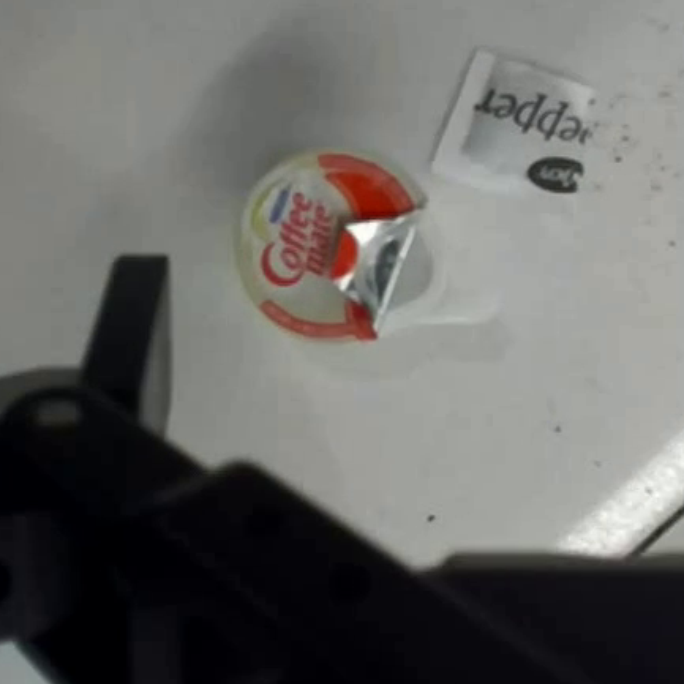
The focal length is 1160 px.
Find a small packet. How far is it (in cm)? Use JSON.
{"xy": [515, 131], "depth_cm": 22.5}
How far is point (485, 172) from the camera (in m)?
0.23
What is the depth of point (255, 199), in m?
0.20
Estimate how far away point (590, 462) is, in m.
0.23
